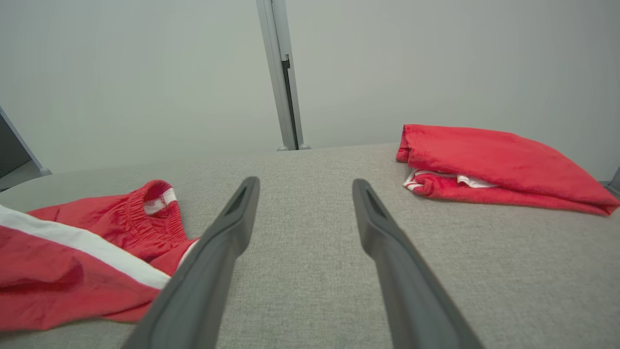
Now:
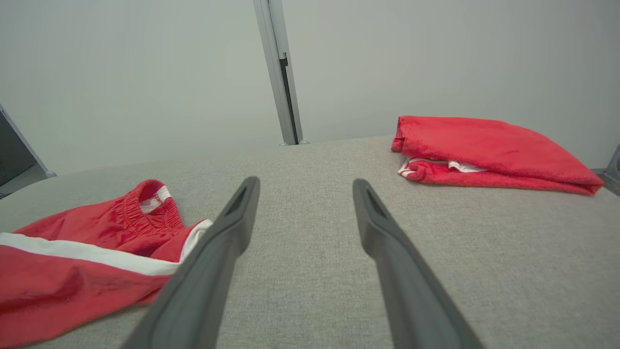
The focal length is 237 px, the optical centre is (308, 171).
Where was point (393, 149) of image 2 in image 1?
[398, 159]
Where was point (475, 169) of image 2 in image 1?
[486, 185]
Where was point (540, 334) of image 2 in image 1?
out of view
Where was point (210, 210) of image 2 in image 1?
[204, 220]
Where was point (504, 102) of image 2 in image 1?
[510, 111]
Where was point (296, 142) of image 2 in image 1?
[296, 146]
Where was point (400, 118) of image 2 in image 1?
[405, 126]
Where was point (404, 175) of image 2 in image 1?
[410, 189]
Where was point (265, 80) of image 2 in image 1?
[266, 82]
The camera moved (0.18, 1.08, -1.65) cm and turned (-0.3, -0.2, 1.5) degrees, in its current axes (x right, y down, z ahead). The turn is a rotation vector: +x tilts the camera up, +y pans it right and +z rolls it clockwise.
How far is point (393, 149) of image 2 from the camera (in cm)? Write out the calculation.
Same point in image 1: (398, 159)
Lens distortion: small
Without the rotation = (398, 159) rotated by (0.3, 0.2, -1.5) degrees = (399, 155)
Disparity in x = 399 - 393 = 6 px, too small to triangulate
Depth by eye ≈ 36.6 cm
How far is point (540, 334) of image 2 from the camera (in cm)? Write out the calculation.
Same point in image 1: out of view, so can't triangulate
Depth by eye ≈ 14.5 cm
